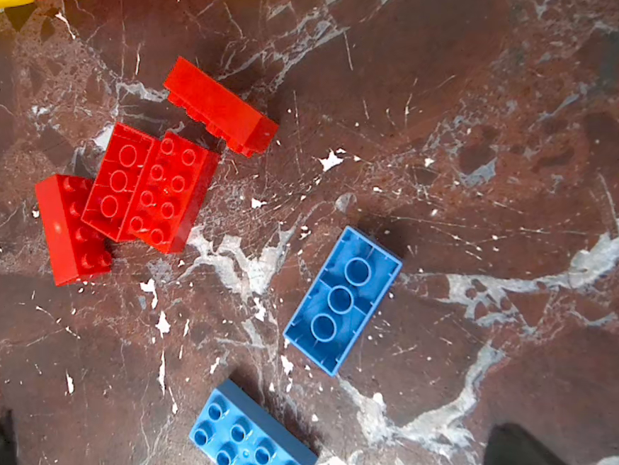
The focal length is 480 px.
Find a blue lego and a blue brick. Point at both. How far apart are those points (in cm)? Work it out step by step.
Blue lego: at (239, 434), depth ≈ 25.8 cm
Blue brick: at (347, 293), depth ≈ 24.8 cm
Difference across the image ≈ 9.2 cm
Depth difference = 25.8 − 24.8 = 1.0 cm
Total distance = √(difference across the image² + depth difference²) = √(9.2² + 1.0²) = 9.3 cm
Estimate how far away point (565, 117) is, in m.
0.232
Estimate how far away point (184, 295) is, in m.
0.300
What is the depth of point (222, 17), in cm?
30.7
